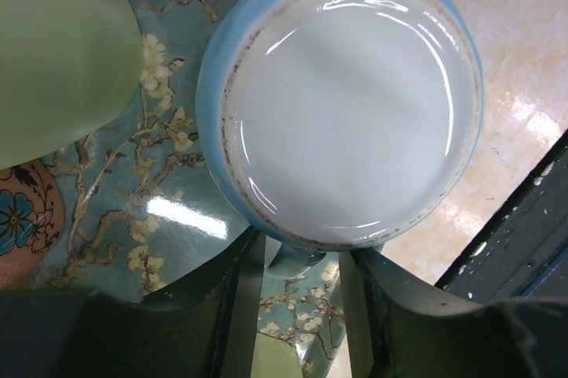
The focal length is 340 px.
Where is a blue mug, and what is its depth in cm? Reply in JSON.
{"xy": [340, 94], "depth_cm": 8.6}
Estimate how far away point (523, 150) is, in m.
0.210
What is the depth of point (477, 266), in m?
0.240
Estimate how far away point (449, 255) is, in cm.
23.4
